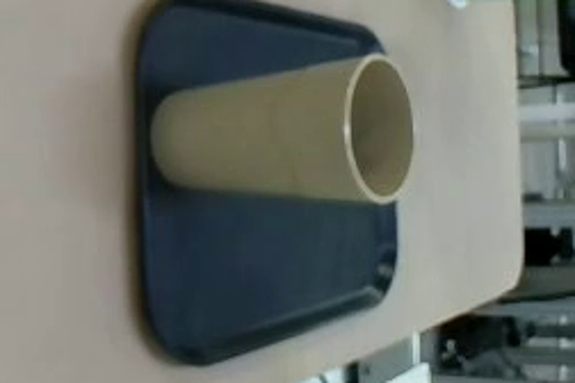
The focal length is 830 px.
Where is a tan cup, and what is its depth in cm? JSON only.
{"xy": [322, 131], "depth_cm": 45.4}
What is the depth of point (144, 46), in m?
0.526
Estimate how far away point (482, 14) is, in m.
1.044
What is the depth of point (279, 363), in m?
0.655
